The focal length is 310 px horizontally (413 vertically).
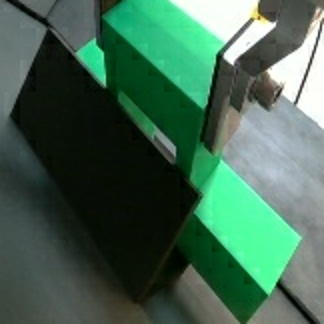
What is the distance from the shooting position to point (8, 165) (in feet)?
0.498

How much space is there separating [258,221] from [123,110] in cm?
8.2

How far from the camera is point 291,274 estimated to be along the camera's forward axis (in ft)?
1.129

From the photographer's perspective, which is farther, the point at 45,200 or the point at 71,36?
the point at 71,36

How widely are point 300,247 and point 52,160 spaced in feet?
0.961

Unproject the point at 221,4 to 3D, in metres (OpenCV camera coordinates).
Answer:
(0.122, -0.246, 0.648)

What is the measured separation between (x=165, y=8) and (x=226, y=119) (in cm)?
5.8

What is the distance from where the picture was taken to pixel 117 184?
0.511 feet

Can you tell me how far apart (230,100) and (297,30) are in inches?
1.10

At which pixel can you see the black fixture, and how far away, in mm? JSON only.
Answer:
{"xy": [102, 174], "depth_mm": 159}

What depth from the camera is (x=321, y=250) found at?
360mm

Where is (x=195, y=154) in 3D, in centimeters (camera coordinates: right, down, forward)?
(1.5, -0.2, 14.1)

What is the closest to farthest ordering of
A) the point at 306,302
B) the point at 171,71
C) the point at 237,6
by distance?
1. the point at 171,71
2. the point at 306,302
3. the point at 237,6

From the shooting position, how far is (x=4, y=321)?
9.3 centimetres

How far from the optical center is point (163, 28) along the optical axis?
0.145m

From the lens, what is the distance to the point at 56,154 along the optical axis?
0.567 feet

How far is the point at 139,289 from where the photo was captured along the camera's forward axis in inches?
5.82

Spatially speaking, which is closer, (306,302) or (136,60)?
(136,60)
